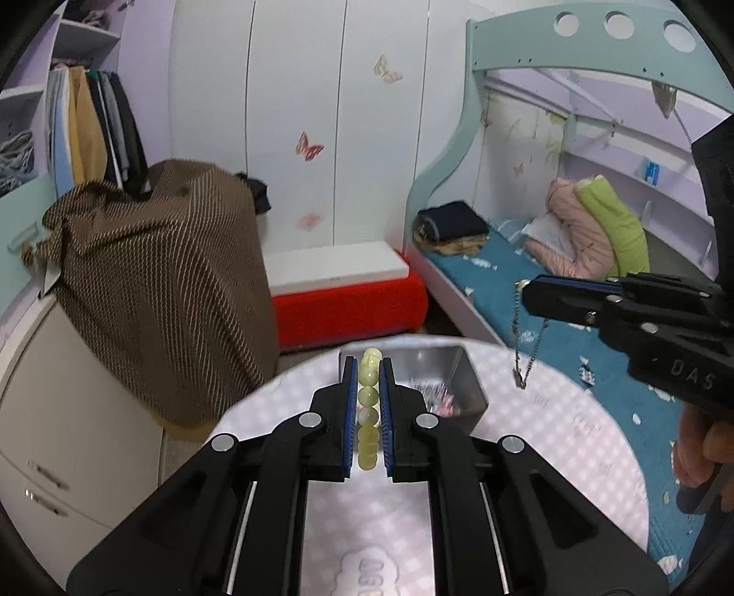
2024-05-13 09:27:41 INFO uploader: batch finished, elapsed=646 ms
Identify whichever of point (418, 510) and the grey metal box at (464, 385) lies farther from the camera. the grey metal box at (464, 385)
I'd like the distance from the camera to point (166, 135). 31.1 in
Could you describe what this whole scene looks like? This is a bedroom seen past a black gripper, which is holding a strand of pale yellow-green beads above a checked table with a grey container on it. Behind the table are a brown patterned cloth draped over something, a bed with blue bedding, and white panels decorated with butterflies. Clothes hang in an open wardrobe on the left, and another gripper reaches in from the right with a chain hanging near its tip.
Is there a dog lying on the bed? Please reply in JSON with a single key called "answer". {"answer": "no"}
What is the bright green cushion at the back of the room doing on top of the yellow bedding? The bedding is blue, not yellow.
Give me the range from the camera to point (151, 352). 22.1 in
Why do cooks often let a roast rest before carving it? So it keeps more of its juices.
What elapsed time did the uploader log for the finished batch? The uploader logged an elapsed time of 646 ms.
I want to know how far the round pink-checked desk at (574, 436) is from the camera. 10.1 in
